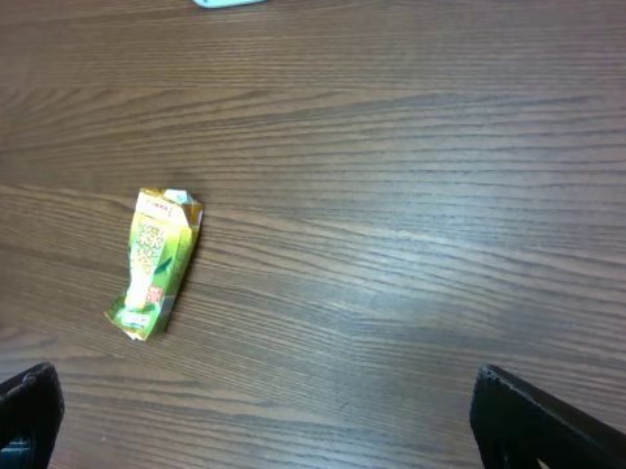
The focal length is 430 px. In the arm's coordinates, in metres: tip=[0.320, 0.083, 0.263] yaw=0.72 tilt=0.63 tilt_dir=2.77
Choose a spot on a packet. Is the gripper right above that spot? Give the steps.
Packet: pixel (167, 212)
Going straight down, the gripper lands at: (369, 313)
Offset right in the picture ≈ -0.175 m
Offset up in the picture ≈ 0.087 m
Picture right, in the arm's axes = (cos(yaw), sin(yaw)) = (cos(0.72), sin(0.72)) = (0.752, 0.659)
Picture up, in the arm's axes = (-sin(yaw), cos(yaw)) = (-0.659, 0.752)
Move = offset right × picture right + offset up × picture up = -0.175 × (0.752, 0.659) + 0.087 × (-0.659, 0.752) = (-0.189, -0.050) m
New position = tip + move = (0.320, 0.083) + (-0.189, -0.050) = (0.131, 0.033) m
Length of the move = √((-0.189)² + (-0.050)²) = 0.196 m
Lined up (within 0.02 m)? 0.196 ≥ 0.02, so no
